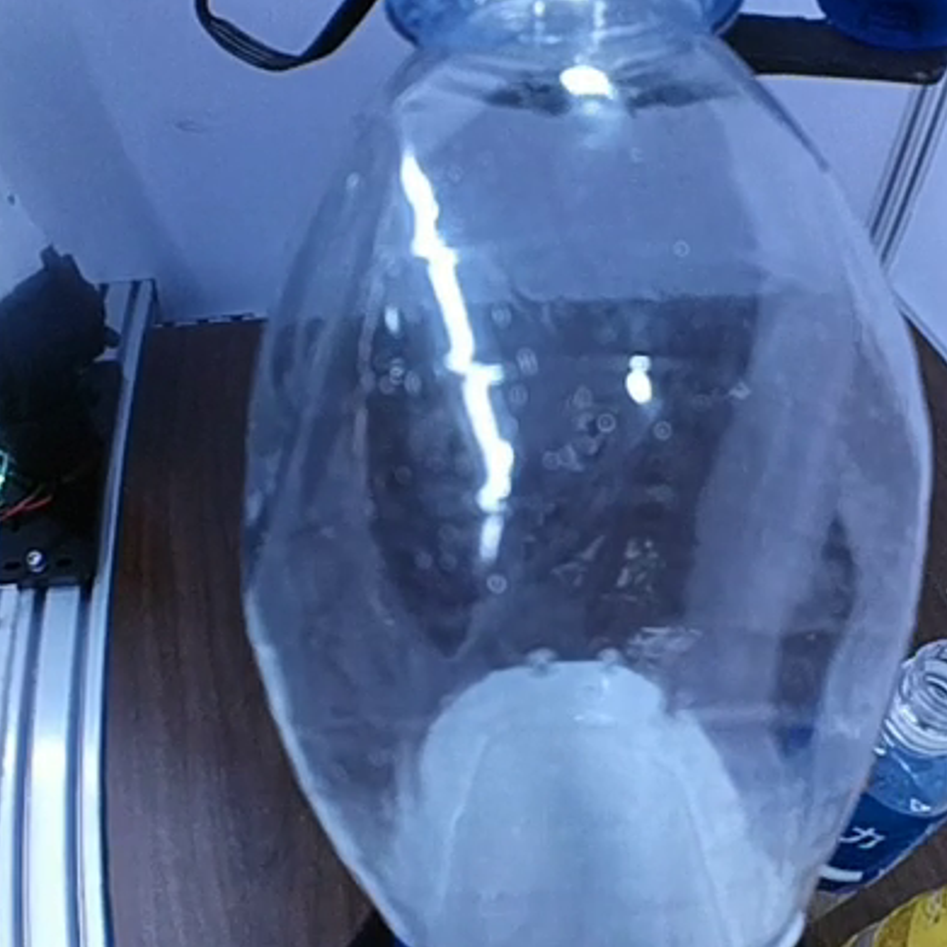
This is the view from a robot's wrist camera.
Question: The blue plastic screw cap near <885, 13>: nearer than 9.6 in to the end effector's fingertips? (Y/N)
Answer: Y

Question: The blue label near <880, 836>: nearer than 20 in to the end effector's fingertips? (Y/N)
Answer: Y

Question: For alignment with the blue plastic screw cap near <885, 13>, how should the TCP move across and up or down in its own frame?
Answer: right: 2.3 in / up: 4.0 in

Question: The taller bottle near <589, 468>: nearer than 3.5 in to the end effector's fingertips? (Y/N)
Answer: Y

